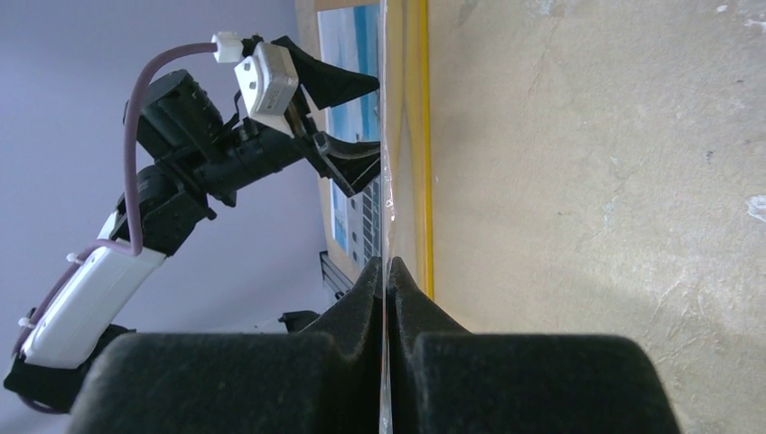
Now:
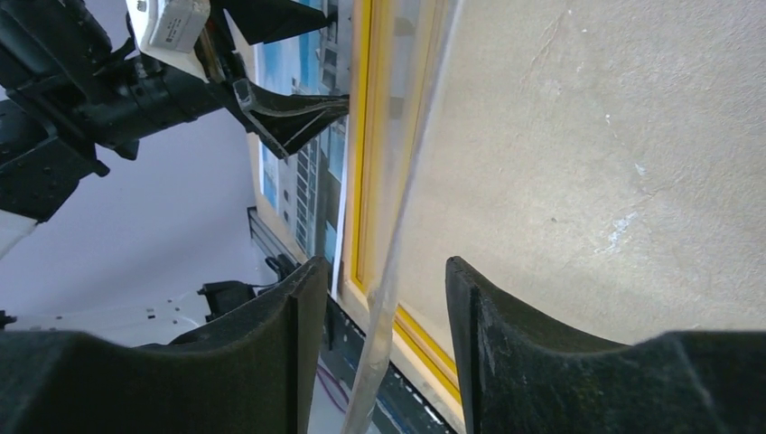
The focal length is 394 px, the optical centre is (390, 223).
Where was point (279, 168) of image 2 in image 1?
[348, 213]
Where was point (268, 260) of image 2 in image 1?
[337, 295]
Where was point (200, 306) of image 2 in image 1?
[281, 331]
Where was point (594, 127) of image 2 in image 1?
[578, 133]
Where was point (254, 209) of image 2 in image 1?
[325, 253]
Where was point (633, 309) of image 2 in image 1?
[630, 279]
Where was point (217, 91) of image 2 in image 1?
[300, 144]
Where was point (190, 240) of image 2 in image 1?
[272, 283]
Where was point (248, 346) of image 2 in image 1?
on the gripper
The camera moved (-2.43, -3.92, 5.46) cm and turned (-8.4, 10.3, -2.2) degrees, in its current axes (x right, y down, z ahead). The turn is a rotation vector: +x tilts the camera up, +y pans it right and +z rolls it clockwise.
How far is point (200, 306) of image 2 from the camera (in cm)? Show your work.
Match in image 1: (281, 331)
Lens distortion: small
Corrected for the turn = (281, 331) rotated by (8.4, -10.3, 2.2) degrees = (201, 270)
Shift in y = 270 − 306 = -36 px
Pixels from centre = 270 − 223 = 47 px
Depth = (focal length × move down − pixels from centre × move ahead) / shift = (394 × (-3.92) − 47 × 5.46) / (-36) = (-1544.48 − 256.62) / (-36) = -1801.1 / (-36) = 50.0 cm
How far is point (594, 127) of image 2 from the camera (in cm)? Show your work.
Match in image 1: (578, 133)
Lens distortion: small
Corrected for the turn = (578, 133) rotated by (8.4, -10.3, 2.2) degrees = (507, 84)
Shift in x = 507 − 594 = -87 px
Pixels from centre = 507 − 390 = 117 px
Depth = (focal length × move right − pixels from centre × move ahead) / shift = (394 × (-2.43) − 117 × 5.46) / (-87) = (-957.42 − 638.82) / (-87) = -1596.24 / (-87) = 18.3 cm
